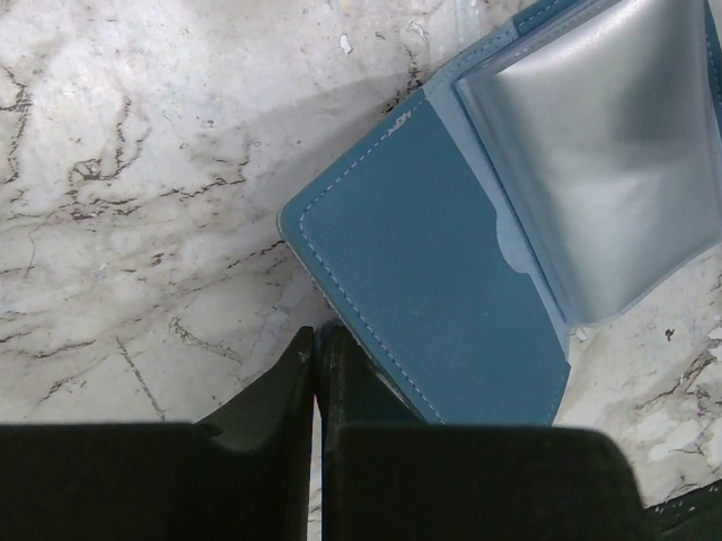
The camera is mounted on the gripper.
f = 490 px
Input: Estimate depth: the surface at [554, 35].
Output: About 13.2 cm
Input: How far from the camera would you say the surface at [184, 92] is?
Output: About 12.8 cm
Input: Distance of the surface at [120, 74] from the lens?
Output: About 12.3 cm
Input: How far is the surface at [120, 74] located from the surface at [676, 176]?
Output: About 16.0 cm
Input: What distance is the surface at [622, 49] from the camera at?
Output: About 13.3 cm
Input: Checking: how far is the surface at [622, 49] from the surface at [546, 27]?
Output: About 2.1 cm
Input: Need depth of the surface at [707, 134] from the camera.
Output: About 14.8 cm
